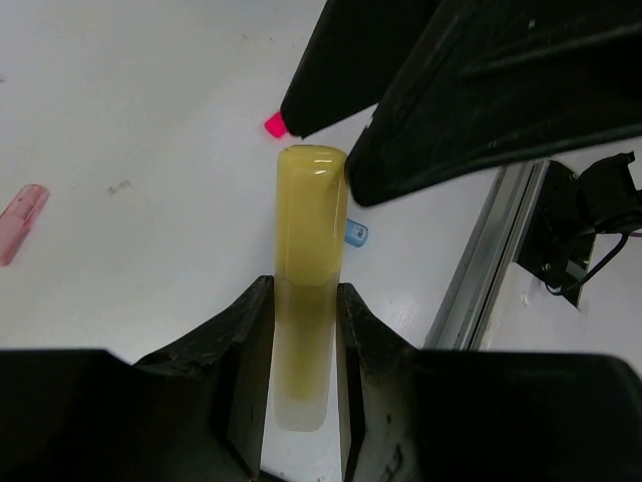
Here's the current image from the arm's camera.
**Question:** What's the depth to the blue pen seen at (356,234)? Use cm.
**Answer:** 46.9cm

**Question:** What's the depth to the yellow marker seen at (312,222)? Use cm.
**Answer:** 12.9cm

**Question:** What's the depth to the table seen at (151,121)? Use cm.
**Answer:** 44.7cm

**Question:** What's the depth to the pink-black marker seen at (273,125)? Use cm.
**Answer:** 47.9cm

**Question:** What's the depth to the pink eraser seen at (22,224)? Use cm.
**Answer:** 37.5cm

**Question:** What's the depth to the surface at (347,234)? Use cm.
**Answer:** 46.5cm

